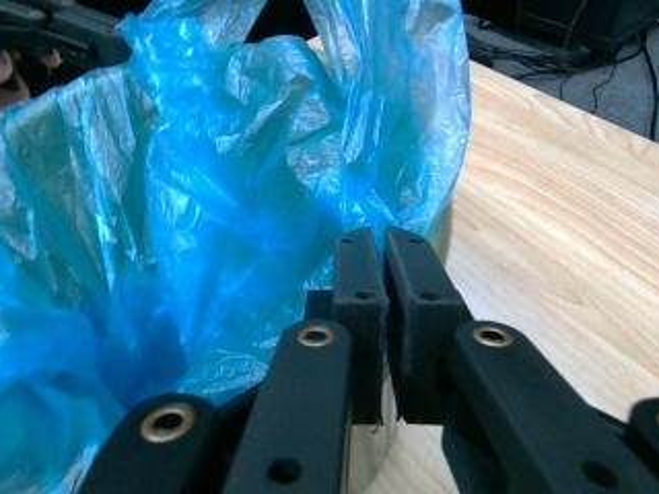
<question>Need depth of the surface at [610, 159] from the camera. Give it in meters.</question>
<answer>Roughly 0.398 meters</answer>
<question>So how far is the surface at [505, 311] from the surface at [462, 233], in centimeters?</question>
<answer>Roughly 8.0 centimeters</answer>
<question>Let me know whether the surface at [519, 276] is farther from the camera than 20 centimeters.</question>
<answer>Yes</answer>
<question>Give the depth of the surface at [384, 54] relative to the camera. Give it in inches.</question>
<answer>Roughly 6.9 inches</answer>
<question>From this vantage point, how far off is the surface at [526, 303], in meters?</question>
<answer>Roughly 0.324 meters</answer>
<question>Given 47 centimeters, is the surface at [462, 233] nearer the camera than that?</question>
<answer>Yes</answer>
